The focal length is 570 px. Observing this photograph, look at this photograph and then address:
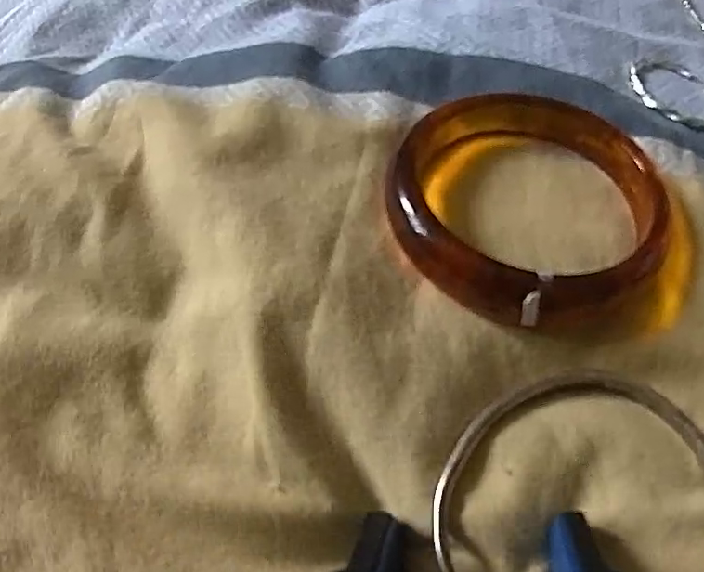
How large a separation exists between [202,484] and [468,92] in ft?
0.44

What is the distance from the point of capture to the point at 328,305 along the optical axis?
0.419ft

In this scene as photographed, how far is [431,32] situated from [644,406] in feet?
0.48

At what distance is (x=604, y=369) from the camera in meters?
0.12

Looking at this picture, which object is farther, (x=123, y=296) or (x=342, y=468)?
(x=123, y=296)

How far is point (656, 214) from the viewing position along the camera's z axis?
132 millimetres

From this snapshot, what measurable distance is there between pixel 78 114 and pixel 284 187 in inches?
3.34

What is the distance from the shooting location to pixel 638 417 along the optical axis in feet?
0.37

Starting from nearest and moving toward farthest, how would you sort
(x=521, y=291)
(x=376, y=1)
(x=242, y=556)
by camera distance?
(x=242, y=556) < (x=521, y=291) < (x=376, y=1)

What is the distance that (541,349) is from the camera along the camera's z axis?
123 millimetres

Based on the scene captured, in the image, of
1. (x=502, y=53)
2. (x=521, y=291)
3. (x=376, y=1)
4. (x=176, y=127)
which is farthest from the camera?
(x=376, y=1)

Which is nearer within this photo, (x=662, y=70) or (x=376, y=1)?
(x=662, y=70)

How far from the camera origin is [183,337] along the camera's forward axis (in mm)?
127

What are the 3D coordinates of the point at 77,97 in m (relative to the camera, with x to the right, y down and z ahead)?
(-0.098, -0.067, 0.176)

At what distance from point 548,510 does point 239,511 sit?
6.2 cm

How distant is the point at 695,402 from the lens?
0.12 m

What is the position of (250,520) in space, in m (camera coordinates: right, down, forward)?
(-0.021, 0.044, 0.104)

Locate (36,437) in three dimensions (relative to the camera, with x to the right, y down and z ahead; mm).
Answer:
(-74, 30, 113)

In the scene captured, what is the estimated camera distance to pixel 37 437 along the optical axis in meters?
0.11

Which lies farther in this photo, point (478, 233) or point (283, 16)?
point (283, 16)

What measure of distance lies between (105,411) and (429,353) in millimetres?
74

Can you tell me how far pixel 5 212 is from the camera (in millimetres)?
144

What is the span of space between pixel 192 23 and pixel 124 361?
14.4 cm
